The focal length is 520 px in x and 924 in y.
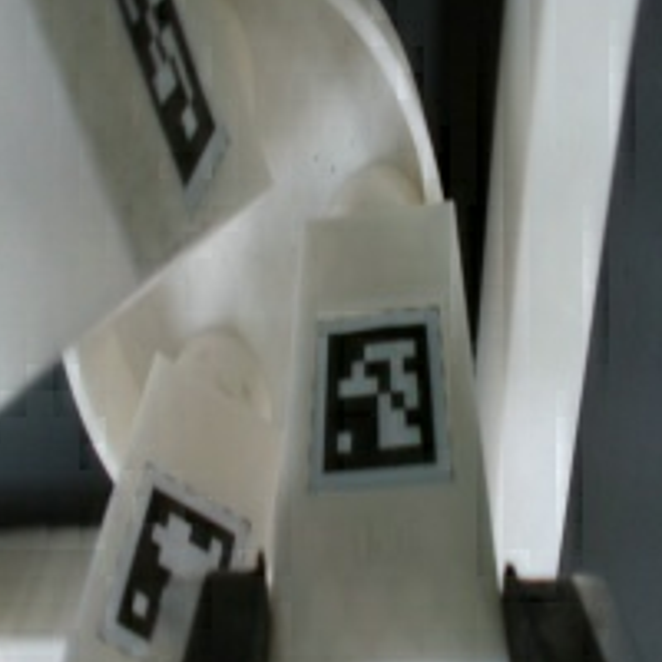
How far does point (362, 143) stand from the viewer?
147mm

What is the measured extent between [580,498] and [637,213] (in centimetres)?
6.0

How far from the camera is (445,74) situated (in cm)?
14.5

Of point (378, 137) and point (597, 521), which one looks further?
point (597, 521)

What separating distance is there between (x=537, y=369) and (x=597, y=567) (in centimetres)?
8.4

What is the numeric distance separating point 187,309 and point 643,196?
0.139 meters

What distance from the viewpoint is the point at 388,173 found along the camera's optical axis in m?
0.147

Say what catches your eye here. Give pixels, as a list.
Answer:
- leg (378,398)

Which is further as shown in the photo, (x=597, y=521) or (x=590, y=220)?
(x=597, y=521)

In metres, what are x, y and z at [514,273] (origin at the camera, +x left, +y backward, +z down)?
(-0.046, -0.128, -0.008)

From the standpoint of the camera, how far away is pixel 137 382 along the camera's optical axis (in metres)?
0.167

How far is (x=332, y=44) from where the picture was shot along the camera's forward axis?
0.457 ft

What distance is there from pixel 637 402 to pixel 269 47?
13.5cm

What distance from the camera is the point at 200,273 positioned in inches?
6.27

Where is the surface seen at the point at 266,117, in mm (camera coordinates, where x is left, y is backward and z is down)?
(18, -146, -33)

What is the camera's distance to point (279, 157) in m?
0.149

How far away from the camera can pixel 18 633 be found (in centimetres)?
17.0

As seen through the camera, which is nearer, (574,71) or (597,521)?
(574,71)
